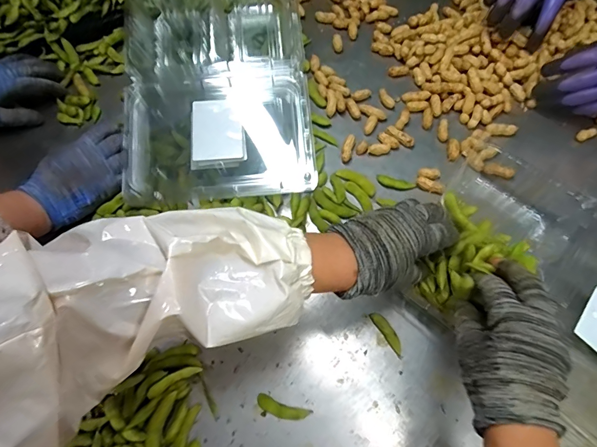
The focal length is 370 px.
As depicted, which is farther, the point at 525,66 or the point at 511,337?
the point at 525,66

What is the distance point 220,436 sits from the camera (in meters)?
0.36

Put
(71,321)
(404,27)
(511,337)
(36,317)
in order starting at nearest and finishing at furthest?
(36,317) < (71,321) < (511,337) < (404,27)

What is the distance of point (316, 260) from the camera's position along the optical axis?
286 mm

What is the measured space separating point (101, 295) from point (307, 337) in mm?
229

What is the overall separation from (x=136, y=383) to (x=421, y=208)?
32.0 cm

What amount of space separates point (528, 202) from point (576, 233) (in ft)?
0.24

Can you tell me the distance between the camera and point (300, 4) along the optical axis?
619mm

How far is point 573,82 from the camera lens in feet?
1.53

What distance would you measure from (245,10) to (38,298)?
0.51 m

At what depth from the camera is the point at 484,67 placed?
53.2 cm

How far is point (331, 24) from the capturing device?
59.5cm

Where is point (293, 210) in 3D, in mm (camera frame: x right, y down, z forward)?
(-6, -16, 454)

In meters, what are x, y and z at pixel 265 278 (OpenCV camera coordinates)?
(-0.024, 0.040, 0.269)

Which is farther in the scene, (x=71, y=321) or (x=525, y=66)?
(x=525, y=66)

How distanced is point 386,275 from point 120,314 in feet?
0.64

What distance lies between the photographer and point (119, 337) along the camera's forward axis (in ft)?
0.82

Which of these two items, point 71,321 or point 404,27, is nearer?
point 71,321

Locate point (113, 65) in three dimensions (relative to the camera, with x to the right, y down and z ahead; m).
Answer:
(-0.287, -0.244, 0.577)

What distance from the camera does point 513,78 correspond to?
532mm

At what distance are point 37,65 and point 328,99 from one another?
16.91 inches

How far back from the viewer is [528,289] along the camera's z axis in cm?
29.4

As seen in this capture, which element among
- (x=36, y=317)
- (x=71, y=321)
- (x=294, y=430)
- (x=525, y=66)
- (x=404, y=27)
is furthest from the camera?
(x=404, y=27)
